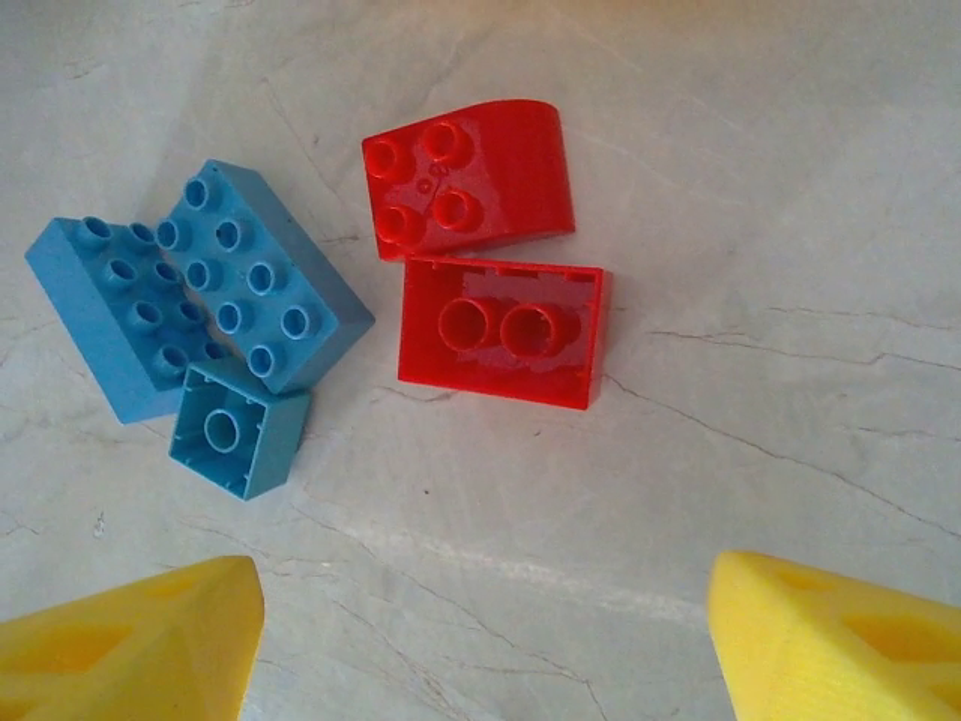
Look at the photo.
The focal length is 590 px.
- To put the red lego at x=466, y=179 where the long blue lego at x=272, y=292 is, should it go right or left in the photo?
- left
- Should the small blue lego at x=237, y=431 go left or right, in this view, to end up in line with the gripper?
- right
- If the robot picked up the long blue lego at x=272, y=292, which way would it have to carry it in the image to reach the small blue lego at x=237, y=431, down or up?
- down
